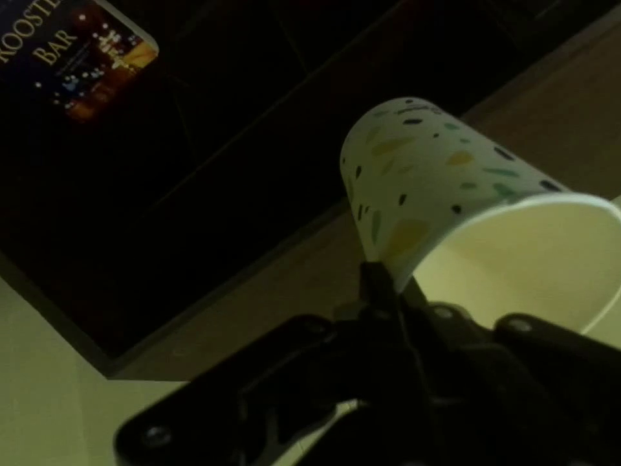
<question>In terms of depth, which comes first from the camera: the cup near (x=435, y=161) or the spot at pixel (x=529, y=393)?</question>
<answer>The spot at pixel (x=529, y=393).</answer>
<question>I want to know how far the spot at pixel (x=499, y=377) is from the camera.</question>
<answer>About 3.7 inches.</answer>
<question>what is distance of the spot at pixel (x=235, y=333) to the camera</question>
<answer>About 15.4 inches.</answer>
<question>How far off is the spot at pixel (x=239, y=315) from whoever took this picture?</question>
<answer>About 14.3 inches.</answer>
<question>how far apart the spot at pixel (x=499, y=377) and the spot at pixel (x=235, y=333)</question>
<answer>About 12.5 inches.</answer>
